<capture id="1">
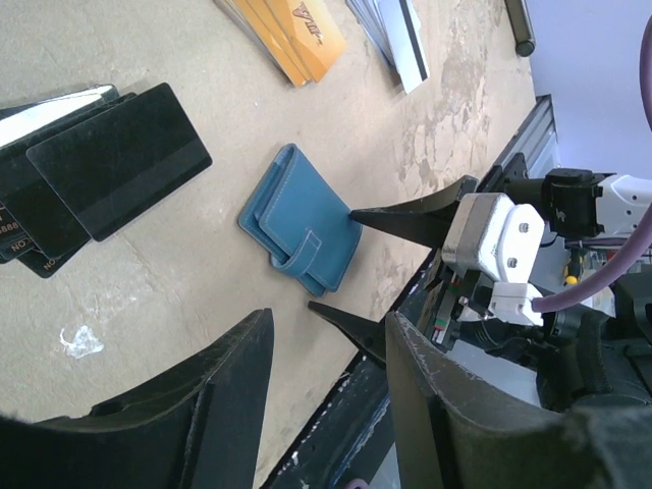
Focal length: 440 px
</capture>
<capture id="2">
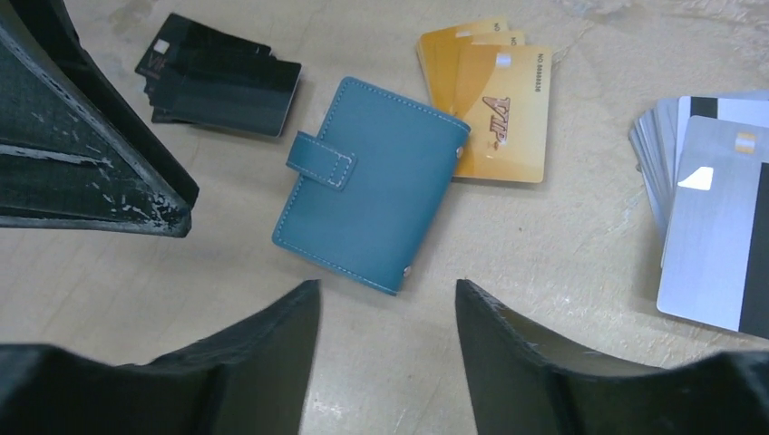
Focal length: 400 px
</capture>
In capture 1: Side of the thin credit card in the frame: left.
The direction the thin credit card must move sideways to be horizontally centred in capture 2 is left.
